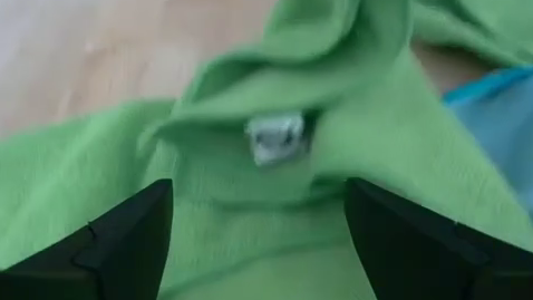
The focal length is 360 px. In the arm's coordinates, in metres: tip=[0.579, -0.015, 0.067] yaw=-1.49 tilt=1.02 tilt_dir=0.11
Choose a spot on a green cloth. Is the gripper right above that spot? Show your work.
Green cloth: pixel (265, 274)
Spot straight below the gripper: (258, 248)
Gap right in the image ≈ 0.002 m
Gap up in the image ≈ -0.010 m
Image right, in the arm's axes = (cos(yaw), sin(yaw)) = (cos(-1.49), sin(-1.49)) = (0.081, -0.997)
Image up, in the arm's axes = (-sin(yaw), cos(yaw)) = (0.997, 0.081)
Move = gap right × image right + gap up × image up = 0.002 × (0.081, -0.997) + (-0.010) × (0.997, 0.081) = (-0.010, -0.003) m
Goal = tip + move = (0.579, -0.015) + (-0.010, -0.003) = (0.569, -0.018) m
Distance to move = √((-0.010)² + (-0.003)²) = 0.010 m
Lined up (within 0.02 m)? 0.010 < 0.02, so yes
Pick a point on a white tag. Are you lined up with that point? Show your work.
White tag: pixel (275, 131)
Spot straight below the gripper: (258, 248)
Gap right in the image ≈ 0.007 m
Gap up in the image ≈ 0.035 m
Image right, in the arm's axes = (cos(yaw), sin(yaw)) = (cos(-1.49), sin(-1.49)) = (0.081, -0.997)
Image up, in the arm's axes = (-sin(yaw), cos(yaw)) = (0.997, 0.081)
Move = gap right × image right + gap up × image up = 0.007 × (0.081, -0.997) + 0.035 × (0.997, 0.081) = (0.035, -0.004) m
Goal = tip + move = (0.579, -0.015) + (0.035, -0.004) = (0.614, -0.019) m
Distance to move = √(0.035² + (-0.004)²) = 0.035 m
Lined up (within 0.02 m)? 0.035 ≥ 0.02, so no
